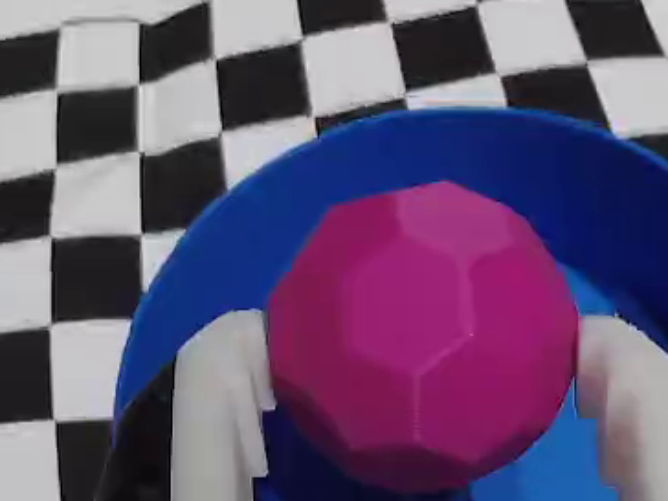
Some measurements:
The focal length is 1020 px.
The spot at pixel (378, 173) appears at a camera distance of 17 cm.
The estimated depth of the ball near (423, 331) from the camera is 11 cm.
From the viewpoint of this photo, the spot at pixel (586, 272) is 19 cm away.
Along the camera's viewing axis, the spot at pixel (479, 441) is 11 cm out.
When the spot at pixel (2, 103) and the spot at pixel (580, 435) are compared by distance to the camera, the closer is the spot at pixel (580, 435).
